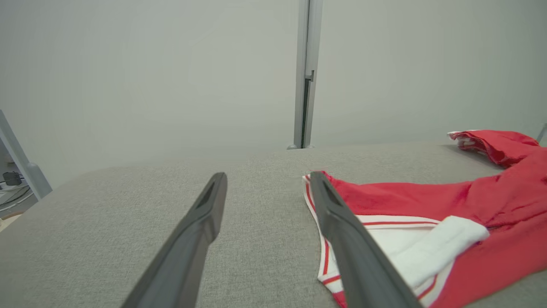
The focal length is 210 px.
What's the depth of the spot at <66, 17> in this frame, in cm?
52.8 centimetres
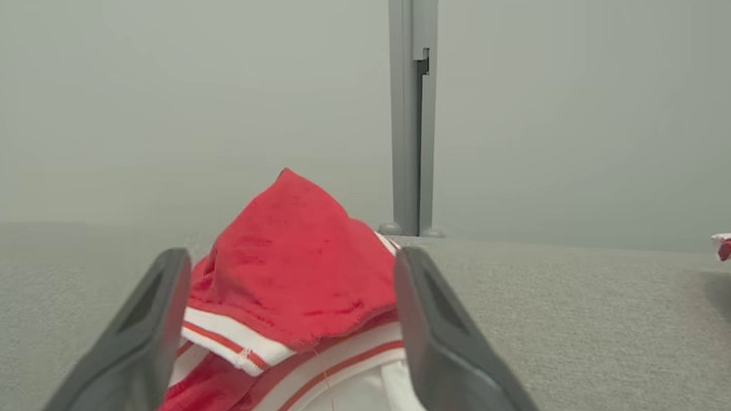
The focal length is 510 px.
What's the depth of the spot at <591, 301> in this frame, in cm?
36.2 centimetres
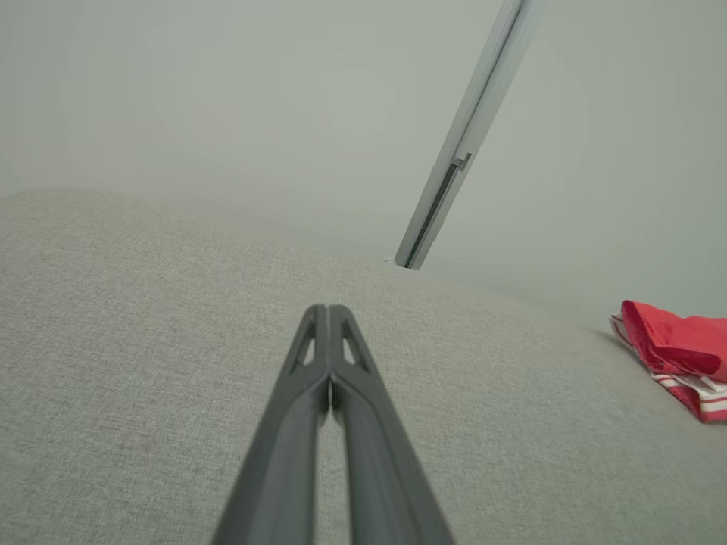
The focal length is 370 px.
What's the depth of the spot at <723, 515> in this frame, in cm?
28.5 centimetres
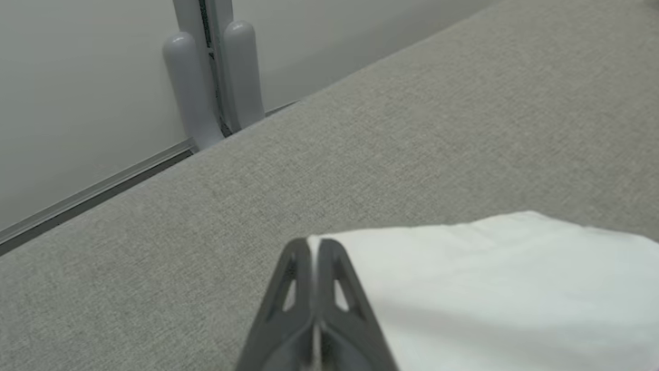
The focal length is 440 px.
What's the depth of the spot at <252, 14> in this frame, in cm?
51.0 centimetres
